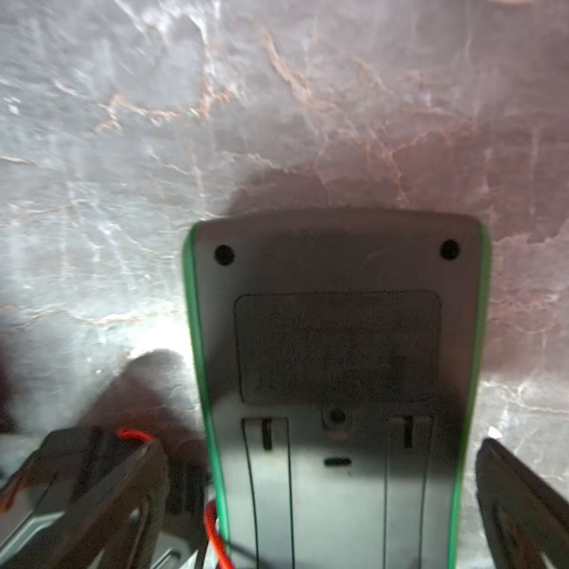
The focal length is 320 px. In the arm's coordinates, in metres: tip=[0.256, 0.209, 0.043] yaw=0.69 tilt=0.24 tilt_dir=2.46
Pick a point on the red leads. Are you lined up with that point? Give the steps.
Red leads: at (213, 525)
Going straight down, the gripper lands at: (318, 453)
Offset right in the image ≈ -0.036 m
Offset up in the image ≈ -0.030 m
Image right, in the arm's axes = (cos(yaw), sin(yaw)) = (cos(0.69), sin(0.69)) = (0.771, 0.637)
Image up, in the arm's axes = (-sin(yaw), cos(yaw)) = (-0.637, 0.771)
Move = offset right * image right + offset up * image up = -0.036 * (0.771, 0.637) + (-0.030) * (-0.637, 0.771) = (-0.009, -0.046) m
Target = tip + move = (0.256, 0.209) + (-0.009, -0.046) = (0.247, 0.163) m
Distance to move = sqrt((-0.009)^2 + (-0.046)^2) = 0.047 m
Lined up (within 0.02 m)? 0.047 >= 0.02, so no
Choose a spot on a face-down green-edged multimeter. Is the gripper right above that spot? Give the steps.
Face-down green-edged multimeter: at (336, 321)
Going straight down, the gripper lands at: (318, 453)
Offset right in the image ≈ 0.005 m
Offset up in the image ≈ 0.040 m
Image right, in the arm's axes = (cos(yaw), sin(yaw)) = (cos(0.69), sin(0.69)) = (0.771, 0.637)
Image up, in the arm's axes = (-sin(yaw), cos(yaw)) = (-0.637, 0.771)
Move = offset right * image right + offset up * image up = 0.005 * (0.771, 0.637) + 0.040 * (-0.637, 0.771) = (-0.022, 0.034) m
Target = tip + move = (0.256, 0.209) + (-0.022, 0.034) = (0.234, 0.243) m
Distance to move = sqrt((-0.022)^2 + 0.034^2) = 0.040 m
Lined up (within 0.02 m)? 0.040 >= 0.02, so no
